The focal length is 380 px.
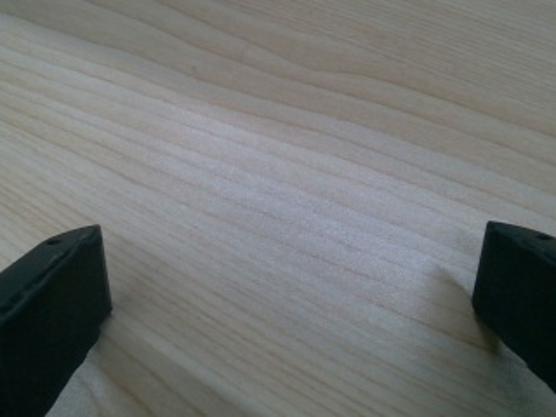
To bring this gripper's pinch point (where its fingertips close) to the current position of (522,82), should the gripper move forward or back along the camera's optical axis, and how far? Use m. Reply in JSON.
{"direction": "forward", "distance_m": 0.022}

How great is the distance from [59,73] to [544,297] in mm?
152

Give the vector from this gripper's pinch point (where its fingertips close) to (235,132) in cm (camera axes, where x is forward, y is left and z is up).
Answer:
(0.8, 1.7, 3.1)

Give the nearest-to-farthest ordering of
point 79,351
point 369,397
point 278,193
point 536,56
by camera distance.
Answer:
point 79,351
point 369,397
point 278,193
point 536,56

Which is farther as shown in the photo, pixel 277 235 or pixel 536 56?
pixel 536 56

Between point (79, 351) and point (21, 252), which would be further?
point (21, 252)

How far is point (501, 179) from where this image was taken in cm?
11.7

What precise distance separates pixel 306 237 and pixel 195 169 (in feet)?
0.13

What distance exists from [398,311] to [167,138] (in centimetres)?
8.5

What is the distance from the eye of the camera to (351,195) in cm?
11.2

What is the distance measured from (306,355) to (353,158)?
0.195ft

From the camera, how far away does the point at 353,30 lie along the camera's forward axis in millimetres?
144

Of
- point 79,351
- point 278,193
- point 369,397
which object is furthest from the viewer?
point 278,193

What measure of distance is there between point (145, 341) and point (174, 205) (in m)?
0.04

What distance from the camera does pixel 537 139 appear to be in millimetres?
124

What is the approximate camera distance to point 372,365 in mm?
92

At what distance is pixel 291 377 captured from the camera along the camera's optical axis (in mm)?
90

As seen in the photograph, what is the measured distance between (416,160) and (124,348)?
98 mm

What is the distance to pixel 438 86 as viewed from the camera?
13.3 cm

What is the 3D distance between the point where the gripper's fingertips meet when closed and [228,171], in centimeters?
2.5

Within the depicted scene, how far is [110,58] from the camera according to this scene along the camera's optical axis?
133 mm

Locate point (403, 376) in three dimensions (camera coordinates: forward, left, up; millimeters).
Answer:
(91, -30, -40)

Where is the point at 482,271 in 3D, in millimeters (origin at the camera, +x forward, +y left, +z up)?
(84, -44, -14)

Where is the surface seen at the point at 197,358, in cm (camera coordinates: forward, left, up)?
(9.0, 2.0, -3.6)

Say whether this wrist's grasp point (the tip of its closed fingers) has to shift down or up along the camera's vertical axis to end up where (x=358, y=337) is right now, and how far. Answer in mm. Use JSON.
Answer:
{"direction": "down", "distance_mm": 26}

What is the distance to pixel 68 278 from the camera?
64mm

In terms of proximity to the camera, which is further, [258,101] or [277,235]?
[258,101]
